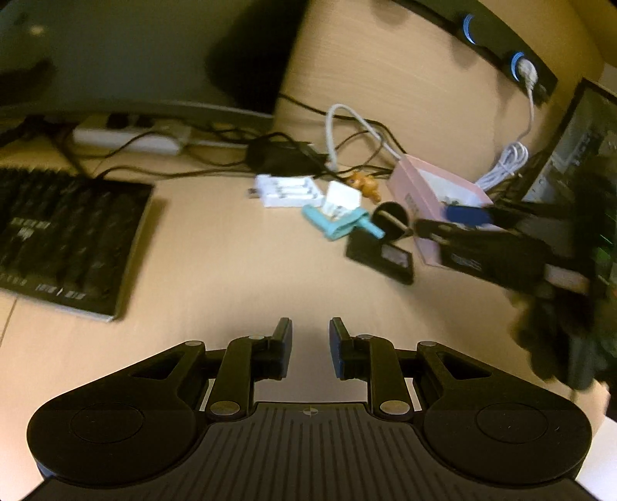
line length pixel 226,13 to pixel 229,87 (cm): 7.9
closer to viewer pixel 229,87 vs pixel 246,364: pixel 246,364
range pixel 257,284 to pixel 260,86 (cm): 19.2
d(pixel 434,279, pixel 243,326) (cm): 24.6
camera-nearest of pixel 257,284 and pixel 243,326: pixel 243,326
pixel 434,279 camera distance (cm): 34.3
